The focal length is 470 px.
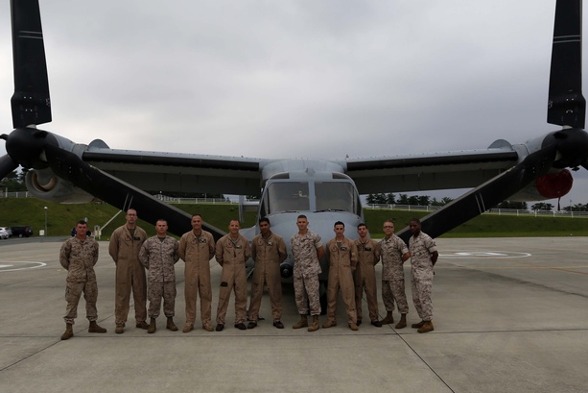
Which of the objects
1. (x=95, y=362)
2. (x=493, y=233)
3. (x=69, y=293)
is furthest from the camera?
(x=493, y=233)

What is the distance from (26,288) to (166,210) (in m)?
4.49

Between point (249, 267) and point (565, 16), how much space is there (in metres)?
8.00

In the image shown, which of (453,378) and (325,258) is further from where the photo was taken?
(325,258)

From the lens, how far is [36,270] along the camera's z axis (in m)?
15.5

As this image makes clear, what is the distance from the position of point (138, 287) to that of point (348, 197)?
4.16 meters

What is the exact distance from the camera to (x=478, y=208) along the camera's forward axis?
9845mm

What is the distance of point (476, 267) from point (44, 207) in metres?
60.9

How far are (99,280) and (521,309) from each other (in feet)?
35.0

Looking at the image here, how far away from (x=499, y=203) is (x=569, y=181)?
305 centimetres

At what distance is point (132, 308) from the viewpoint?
887 centimetres

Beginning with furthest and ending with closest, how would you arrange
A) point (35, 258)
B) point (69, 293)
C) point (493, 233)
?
point (493, 233) > point (35, 258) > point (69, 293)

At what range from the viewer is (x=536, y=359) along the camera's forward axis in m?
5.06

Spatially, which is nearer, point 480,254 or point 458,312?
point 458,312

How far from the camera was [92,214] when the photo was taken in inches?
2530

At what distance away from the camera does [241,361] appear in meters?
5.16

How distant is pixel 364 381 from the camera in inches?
175

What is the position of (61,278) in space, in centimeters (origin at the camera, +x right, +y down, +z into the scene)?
(-638, 225, 1295)

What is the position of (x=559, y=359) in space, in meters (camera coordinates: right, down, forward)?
(2.87, 1.77, 5.05)

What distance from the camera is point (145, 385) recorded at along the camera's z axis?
440 centimetres

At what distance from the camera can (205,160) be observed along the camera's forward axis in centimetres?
1147

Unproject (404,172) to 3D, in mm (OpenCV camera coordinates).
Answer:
(3015, -644, 12825)

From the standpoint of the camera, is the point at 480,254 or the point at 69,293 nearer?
the point at 69,293
